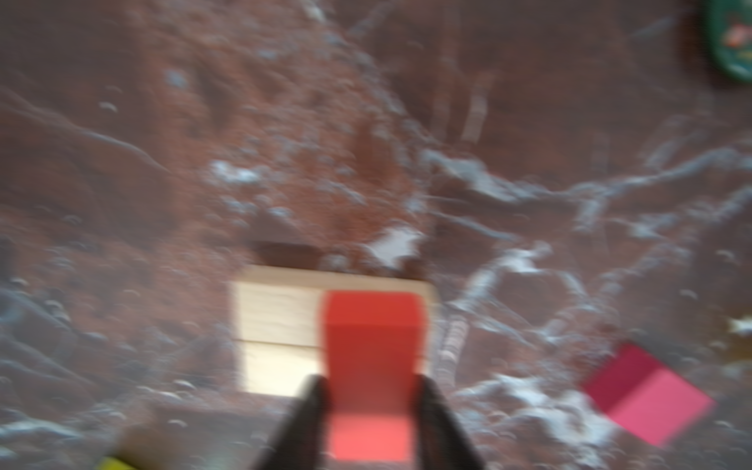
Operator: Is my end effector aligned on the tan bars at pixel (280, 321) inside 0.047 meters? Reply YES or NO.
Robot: YES
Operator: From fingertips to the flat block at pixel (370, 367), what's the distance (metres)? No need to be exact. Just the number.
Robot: 0.02
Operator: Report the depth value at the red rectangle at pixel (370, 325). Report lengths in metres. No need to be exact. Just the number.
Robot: 0.08
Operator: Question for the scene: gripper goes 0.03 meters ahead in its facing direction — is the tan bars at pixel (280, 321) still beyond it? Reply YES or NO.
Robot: NO
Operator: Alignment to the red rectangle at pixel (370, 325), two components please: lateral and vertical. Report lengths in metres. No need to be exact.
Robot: right: 0.00; up: 0.03
